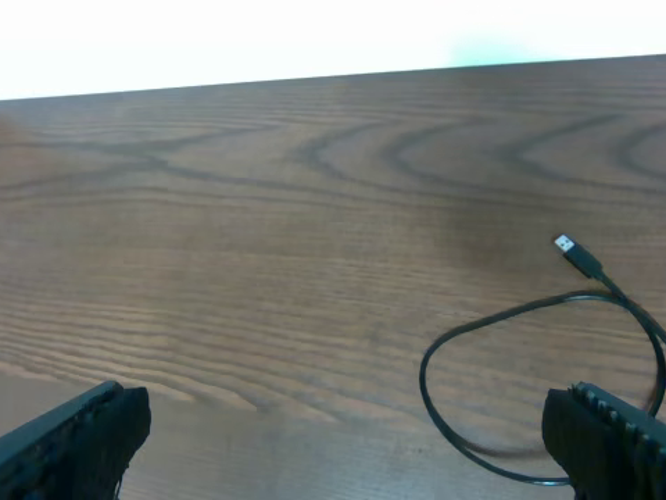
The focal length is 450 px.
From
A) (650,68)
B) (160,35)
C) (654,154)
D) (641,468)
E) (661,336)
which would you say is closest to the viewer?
(641,468)

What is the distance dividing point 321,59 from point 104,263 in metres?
0.32

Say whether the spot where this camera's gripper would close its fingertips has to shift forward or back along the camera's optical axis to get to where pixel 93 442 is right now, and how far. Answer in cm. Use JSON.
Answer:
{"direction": "back", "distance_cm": 1.9}

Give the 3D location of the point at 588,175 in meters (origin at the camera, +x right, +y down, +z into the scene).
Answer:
(0.222, -0.064, 0.381)

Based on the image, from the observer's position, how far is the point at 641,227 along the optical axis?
0.35 metres

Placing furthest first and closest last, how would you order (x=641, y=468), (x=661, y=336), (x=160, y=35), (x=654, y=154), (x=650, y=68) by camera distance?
(x=160, y=35)
(x=650, y=68)
(x=654, y=154)
(x=661, y=336)
(x=641, y=468)

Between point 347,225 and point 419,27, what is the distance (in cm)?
19.7

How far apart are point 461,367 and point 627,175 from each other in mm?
216

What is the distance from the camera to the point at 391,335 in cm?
38.1

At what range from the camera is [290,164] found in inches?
18.51

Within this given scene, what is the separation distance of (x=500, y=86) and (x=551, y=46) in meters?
0.06

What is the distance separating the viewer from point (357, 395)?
1.221 feet

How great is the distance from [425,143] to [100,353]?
1.251 ft

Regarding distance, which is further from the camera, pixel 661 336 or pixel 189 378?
pixel 189 378

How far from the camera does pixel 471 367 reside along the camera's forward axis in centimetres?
35.5

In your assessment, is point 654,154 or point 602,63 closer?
point 654,154

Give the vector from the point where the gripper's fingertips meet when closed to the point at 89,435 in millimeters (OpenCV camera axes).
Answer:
(-43, -3, -20)

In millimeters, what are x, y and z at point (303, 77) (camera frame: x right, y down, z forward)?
(-33, -194, 506)

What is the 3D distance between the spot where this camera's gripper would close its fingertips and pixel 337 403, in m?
0.29

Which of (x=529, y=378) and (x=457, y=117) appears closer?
(x=529, y=378)

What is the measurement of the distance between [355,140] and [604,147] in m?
0.23

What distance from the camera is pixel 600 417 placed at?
7.7cm

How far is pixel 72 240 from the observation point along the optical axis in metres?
0.51

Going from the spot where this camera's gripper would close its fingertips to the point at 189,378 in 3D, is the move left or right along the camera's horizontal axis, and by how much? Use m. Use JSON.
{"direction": "left", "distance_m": 0.134}

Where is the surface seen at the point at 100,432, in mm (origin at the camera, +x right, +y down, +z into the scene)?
(-40, 31, 78)

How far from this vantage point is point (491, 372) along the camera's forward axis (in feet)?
1.15

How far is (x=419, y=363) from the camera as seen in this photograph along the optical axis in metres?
0.37
